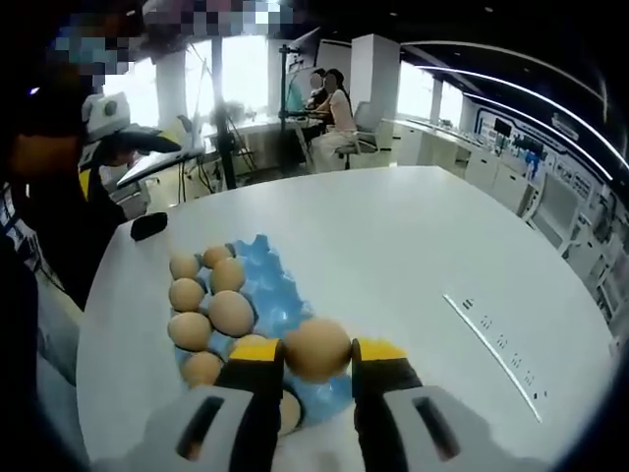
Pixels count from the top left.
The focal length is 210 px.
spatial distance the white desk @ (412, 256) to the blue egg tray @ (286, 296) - 207 mm
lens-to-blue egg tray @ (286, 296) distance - 213 mm
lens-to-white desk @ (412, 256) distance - 304 mm
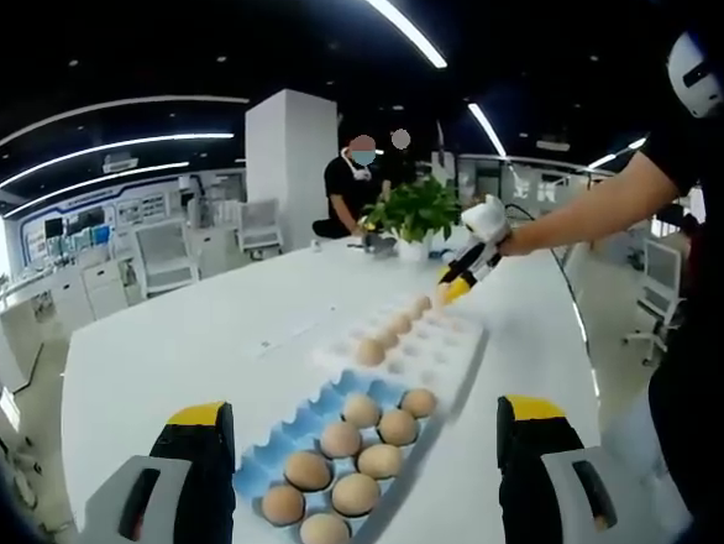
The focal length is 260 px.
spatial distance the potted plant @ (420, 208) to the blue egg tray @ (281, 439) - 817 mm
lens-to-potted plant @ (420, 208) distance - 882 mm
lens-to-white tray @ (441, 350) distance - 393 mm
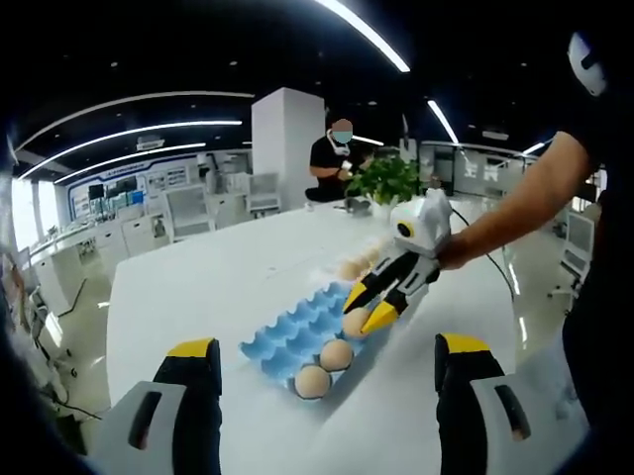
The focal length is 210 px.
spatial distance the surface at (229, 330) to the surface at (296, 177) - 3473 mm
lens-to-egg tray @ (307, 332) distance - 285 mm
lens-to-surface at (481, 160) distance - 4492 mm
